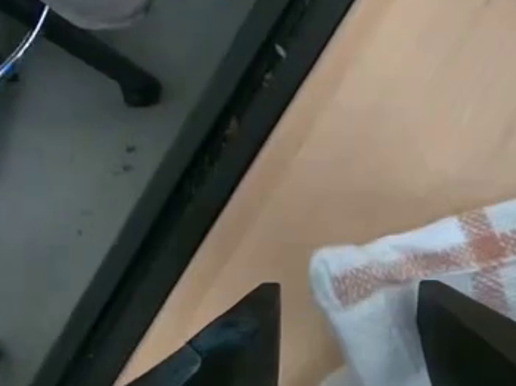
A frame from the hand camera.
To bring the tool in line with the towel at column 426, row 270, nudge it right.
